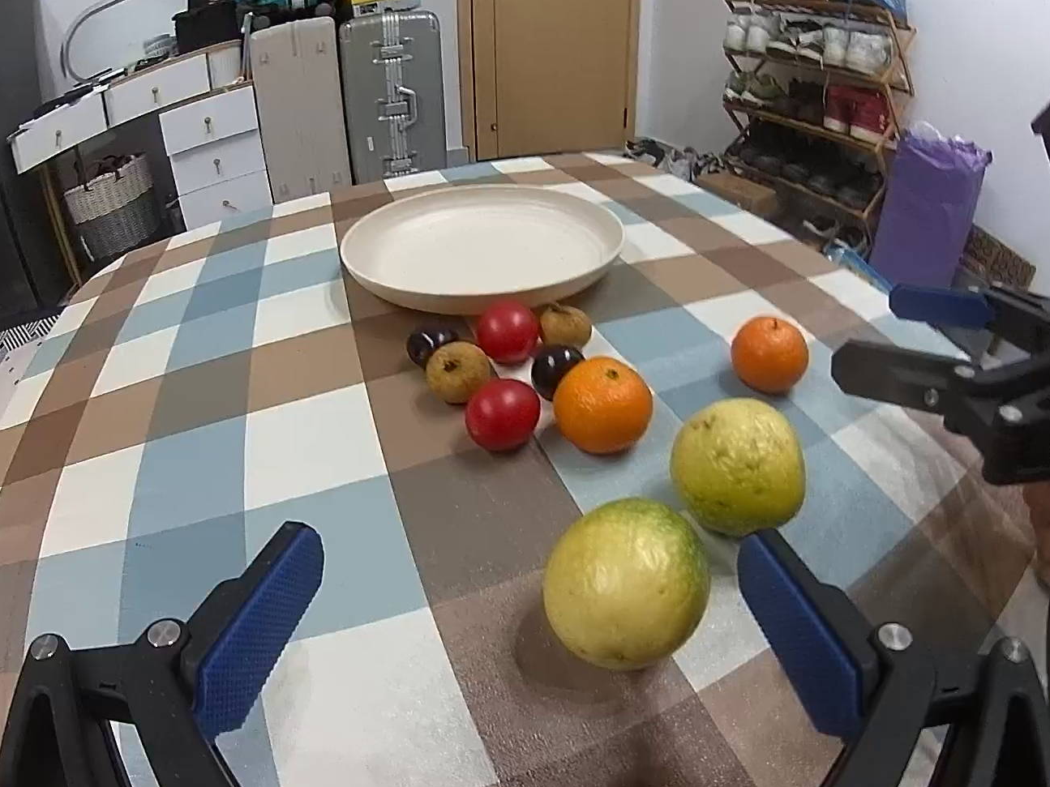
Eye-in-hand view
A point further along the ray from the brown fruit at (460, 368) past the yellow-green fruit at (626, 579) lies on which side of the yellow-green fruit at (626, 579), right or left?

Right

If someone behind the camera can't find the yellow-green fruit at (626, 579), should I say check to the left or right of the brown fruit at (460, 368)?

Right

